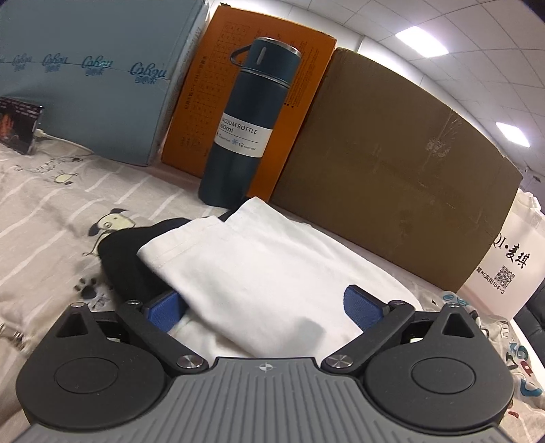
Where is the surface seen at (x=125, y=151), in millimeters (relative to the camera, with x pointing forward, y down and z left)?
(334, -113, 210)

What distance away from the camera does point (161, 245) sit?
13.5 centimetres

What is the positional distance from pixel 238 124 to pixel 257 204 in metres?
0.099

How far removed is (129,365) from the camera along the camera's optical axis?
0.051 m

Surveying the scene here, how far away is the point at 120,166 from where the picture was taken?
310 mm

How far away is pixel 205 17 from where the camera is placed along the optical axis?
0.276m

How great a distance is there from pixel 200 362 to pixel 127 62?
385mm

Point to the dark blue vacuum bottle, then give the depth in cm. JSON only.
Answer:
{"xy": [245, 126], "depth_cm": 28.5}

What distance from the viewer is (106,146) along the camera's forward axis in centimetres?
32.0

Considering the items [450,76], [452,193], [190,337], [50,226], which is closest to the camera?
[190,337]

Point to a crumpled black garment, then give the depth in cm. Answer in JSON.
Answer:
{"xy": [126, 262], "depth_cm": 13.5}

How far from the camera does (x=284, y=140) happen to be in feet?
1.189

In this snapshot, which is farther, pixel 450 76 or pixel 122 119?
pixel 450 76

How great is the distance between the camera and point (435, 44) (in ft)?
6.501

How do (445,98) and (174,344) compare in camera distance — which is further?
(445,98)

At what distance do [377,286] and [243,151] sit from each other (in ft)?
0.697

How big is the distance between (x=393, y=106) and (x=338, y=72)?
9.6 centimetres

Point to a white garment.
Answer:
(259, 273)

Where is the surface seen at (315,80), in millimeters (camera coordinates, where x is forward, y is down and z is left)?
(319, -209, -73)

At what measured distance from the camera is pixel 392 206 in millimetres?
372
